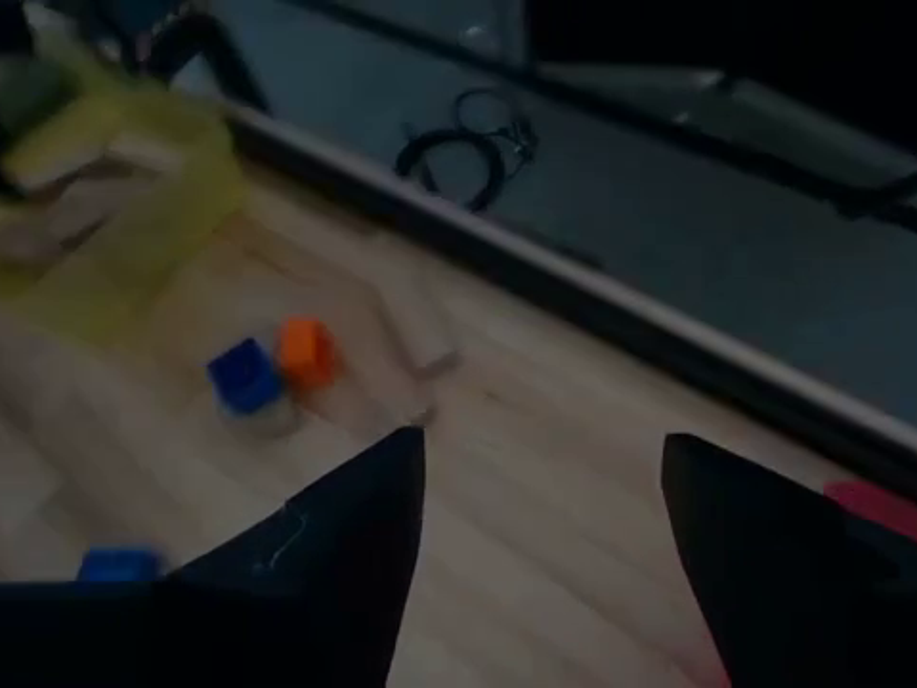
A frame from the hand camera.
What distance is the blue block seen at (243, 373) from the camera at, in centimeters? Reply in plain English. Along the camera's viewing axis, the blue block seen at (243, 373) is 35.2 centimeters out.
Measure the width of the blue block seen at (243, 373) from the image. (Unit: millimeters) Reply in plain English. The physical width of the blue block seen at (243, 373) comes out to 35 millimeters.
